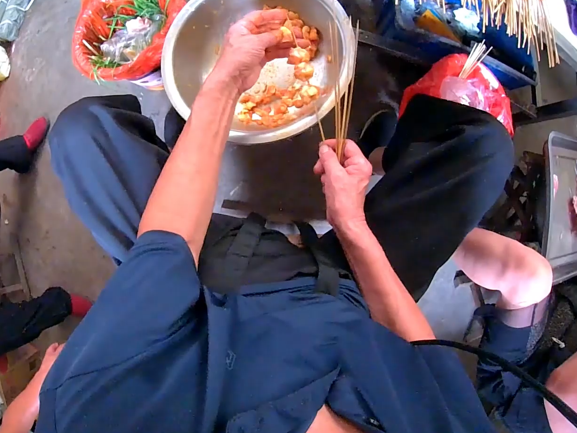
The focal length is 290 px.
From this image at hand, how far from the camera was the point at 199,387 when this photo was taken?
15.6 cm

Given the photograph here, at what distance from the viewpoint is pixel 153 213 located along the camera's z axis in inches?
12.01

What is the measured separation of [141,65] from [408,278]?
0.620 metres

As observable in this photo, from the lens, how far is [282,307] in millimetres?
300

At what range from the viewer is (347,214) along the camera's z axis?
14.61 inches

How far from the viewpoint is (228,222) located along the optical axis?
0.426 m

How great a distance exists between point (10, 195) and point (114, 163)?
2.987 feet

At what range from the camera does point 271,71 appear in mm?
502

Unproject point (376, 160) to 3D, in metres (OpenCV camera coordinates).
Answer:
(0.183, -0.112, 0.571)

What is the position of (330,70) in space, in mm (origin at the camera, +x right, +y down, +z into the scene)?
(80, -249, 453)

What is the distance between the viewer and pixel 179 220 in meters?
0.312

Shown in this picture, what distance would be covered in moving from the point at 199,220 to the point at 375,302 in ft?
0.831

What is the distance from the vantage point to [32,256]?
0.742 meters

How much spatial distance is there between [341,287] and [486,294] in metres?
0.302

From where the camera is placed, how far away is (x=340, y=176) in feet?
1.202

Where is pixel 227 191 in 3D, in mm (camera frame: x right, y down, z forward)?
(-164, -67, 765)
